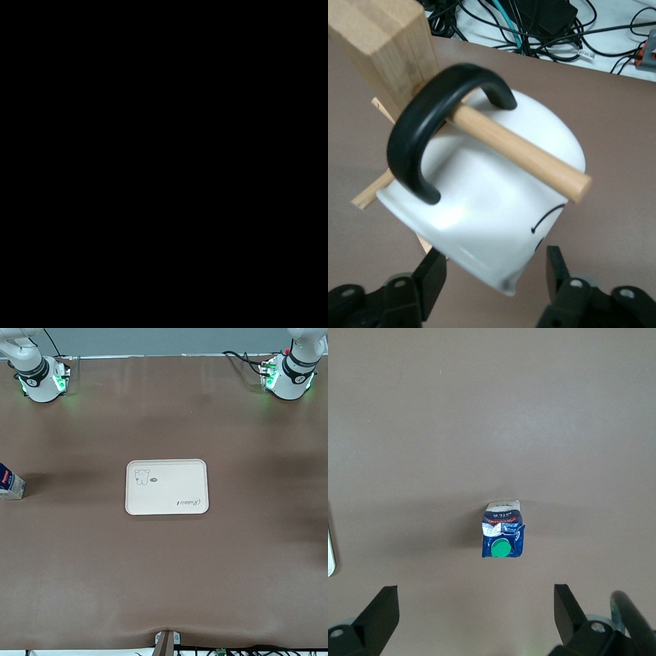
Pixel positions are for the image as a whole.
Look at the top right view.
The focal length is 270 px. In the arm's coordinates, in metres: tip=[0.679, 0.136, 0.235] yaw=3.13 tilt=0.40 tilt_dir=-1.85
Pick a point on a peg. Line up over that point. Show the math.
Peg: at (523, 154)
Where the gripper would land: (495, 267)
Offset right in the image ~ 0.007 m
Offset up in the image ~ 0.043 m
Image right, in the arm's axes = (cos(yaw), sin(yaw)) = (cos(3.13), sin(3.13)) = (-1.000, 0.012)
Image up, in the arm's axes = (-sin(yaw), cos(yaw)) = (-0.012, -1.000)
Move = offset right * image right + offset up * image up = 0.007 * (-1.000, 0.012) + 0.043 * (-0.012, -1.000) = (-0.008, -0.043) m
Target = tip + move = (0.679, 0.136) + (-0.008, -0.043) = (0.671, 0.093) m
Distance to move = sqrt((-0.008)**2 + (-0.043)**2) = 0.044 m
Lined up to begin with (within 0.02 m)? 0.044 >= 0.02, so no
